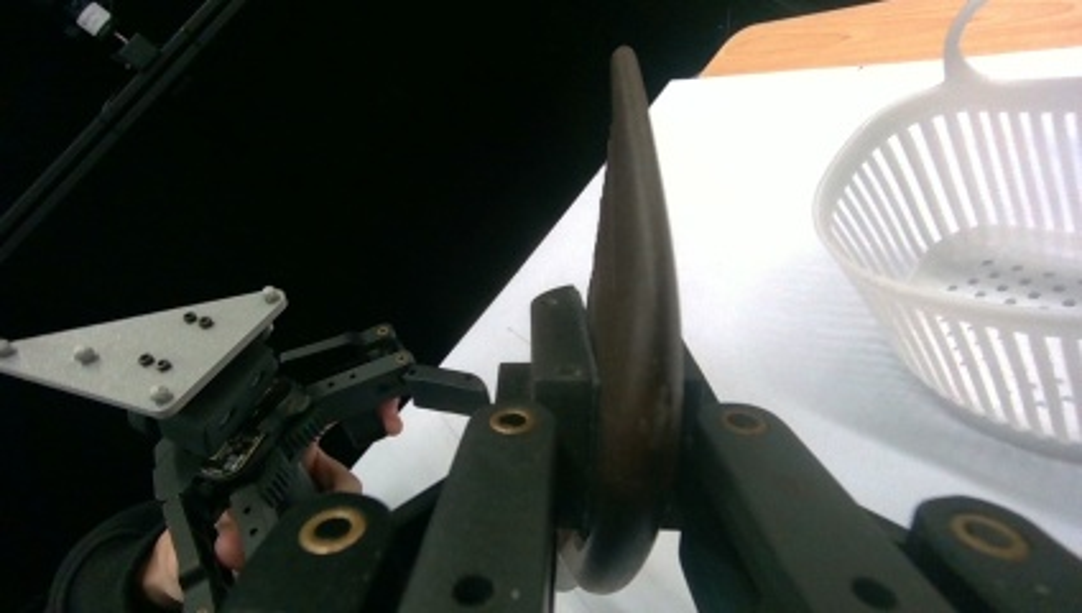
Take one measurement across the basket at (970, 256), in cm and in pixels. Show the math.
Actual size ≈ 14.1 cm
Edge pixels: (948, 37), (948, 404)
Size in the image = 404 - 37 = 367 px
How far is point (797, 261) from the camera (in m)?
0.33
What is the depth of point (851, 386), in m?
0.27
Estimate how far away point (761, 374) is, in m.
0.30
